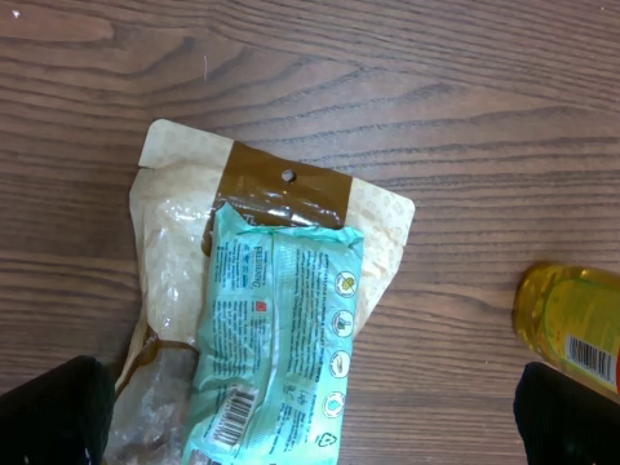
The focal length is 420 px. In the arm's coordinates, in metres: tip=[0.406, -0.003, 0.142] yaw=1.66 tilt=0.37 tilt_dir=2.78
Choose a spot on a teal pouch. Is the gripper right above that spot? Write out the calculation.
Teal pouch: pixel (277, 320)
Where the gripper would land: (268, 277)
Gap right in the picture ≈ 0.004 m
Gap up in the picture ≈ -0.020 m
Picture right, in the arm's axes = (cos(yaw), sin(yaw)) = (cos(1.66), sin(1.66)) = (-0.089, 0.996)
Picture up, in the arm's axes = (-sin(yaw), cos(yaw)) = (-0.996, -0.089)
Move = gap right * picture right + gap up * picture up = 0.004 * (-0.089, 0.996) + (-0.020) * (-0.996, -0.089) = (0.020, 0.006) m
Target = tip + move = (0.406, -0.003) + (0.020, 0.006) = (0.426, 0.003) m
Length of the move = sqrt(0.020^2 + 0.006^2) = 0.021 m
Lined up (within 0.02 m)? 0.021 >= 0.02, so no
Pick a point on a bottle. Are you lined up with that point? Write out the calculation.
Bottle: pixel (601, 323)
Where the gripper would land: (268, 277)
Gap right in the picture ≈ 0.169 m
Gap up in the picture ≈ -0.024 m
Picture right, in the arm's axes = (cos(yaw), sin(yaw)) = (cos(1.66), sin(1.66)) = (-0.089, 0.996)
Picture up, in the arm's axes = (-sin(yaw), cos(yaw)) = (-0.996, -0.089)
Move = gap right * picture right + gap up * picture up = 0.169 * (-0.089, 0.996) + (-0.024) * (-0.996, -0.089) = (0.009, 0.170) m
Target = tip + move = (0.406, -0.003) + (0.009, 0.170) = (0.415, 0.167) m
Length of the move = sqrt(0.009^2 + 0.170^2) = 0.170 m
Lined up (within 0.02 m)? 0.170 >= 0.02, so no
